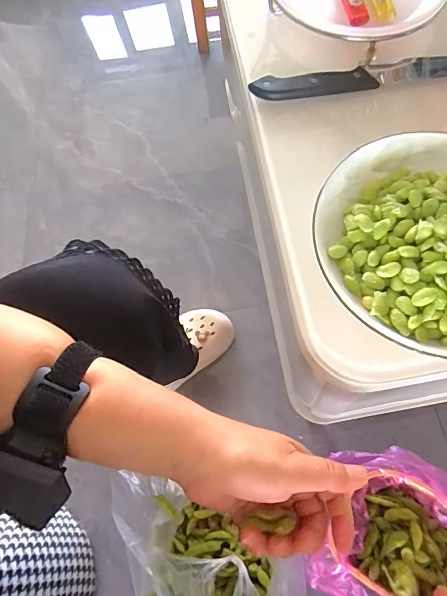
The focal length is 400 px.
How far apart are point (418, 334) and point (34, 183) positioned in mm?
982

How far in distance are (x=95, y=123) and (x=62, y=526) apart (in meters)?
0.916

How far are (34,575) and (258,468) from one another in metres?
0.441

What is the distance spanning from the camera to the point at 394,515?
49.8 cm

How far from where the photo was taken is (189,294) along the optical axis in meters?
0.814

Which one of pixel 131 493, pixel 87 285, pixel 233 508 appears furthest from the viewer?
pixel 131 493

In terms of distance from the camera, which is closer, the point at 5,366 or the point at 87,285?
the point at 5,366

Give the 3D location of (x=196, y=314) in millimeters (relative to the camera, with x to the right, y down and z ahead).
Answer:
(-48, 30, 750)

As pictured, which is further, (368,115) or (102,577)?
(102,577)

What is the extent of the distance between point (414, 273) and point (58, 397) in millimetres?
243

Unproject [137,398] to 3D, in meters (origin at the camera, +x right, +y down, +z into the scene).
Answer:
(-0.055, 0.066, 0.268)

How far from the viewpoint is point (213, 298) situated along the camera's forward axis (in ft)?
2.638

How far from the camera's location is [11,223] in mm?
967

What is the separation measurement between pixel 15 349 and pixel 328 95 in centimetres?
34.7

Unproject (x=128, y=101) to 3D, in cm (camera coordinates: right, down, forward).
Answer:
(-25.0, -52.8, 108.5)

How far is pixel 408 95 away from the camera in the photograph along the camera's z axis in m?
0.373

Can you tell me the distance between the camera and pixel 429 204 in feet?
0.887

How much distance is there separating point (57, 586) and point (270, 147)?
2.013ft

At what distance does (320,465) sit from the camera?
9.96 inches

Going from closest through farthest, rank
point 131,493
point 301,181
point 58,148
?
1. point 301,181
2. point 131,493
3. point 58,148

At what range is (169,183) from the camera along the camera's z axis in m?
0.951

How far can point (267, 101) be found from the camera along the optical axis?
1.231ft
